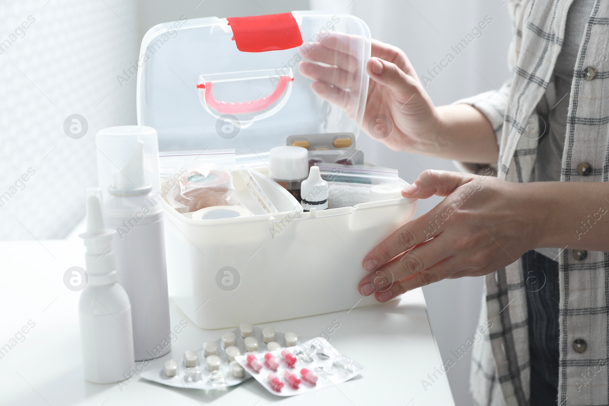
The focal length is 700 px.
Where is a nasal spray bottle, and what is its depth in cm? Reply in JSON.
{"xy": [137, 229], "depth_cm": 50.3}
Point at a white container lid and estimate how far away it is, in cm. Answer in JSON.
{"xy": [246, 80], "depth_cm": 73.3}
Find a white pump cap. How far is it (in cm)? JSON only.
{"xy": [98, 241], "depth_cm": 47.5}
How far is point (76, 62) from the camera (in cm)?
90.2
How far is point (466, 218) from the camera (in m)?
0.592
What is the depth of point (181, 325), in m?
0.582
